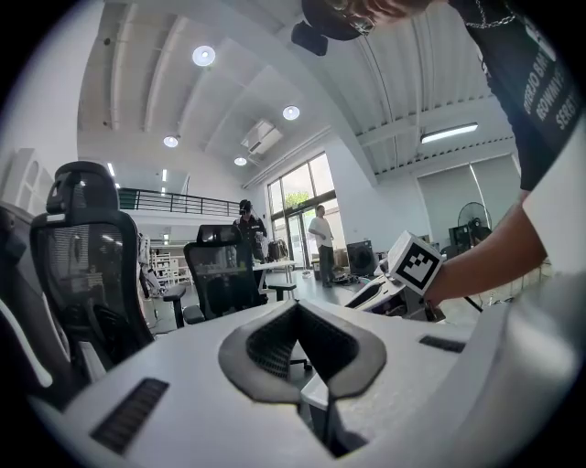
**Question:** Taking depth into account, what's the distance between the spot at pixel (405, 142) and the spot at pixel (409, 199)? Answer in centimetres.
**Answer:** Roughly 163.2 centimetres.

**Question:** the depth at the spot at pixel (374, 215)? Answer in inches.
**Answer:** Roughly 144.8 inches.

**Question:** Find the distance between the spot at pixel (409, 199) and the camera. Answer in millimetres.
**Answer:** Roughly 3087 millimetres.

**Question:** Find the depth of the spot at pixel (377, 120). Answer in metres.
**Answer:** Roughly 1.631 metres.

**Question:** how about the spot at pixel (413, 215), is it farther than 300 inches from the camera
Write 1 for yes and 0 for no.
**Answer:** 0

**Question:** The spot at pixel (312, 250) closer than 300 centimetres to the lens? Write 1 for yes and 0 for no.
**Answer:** 0

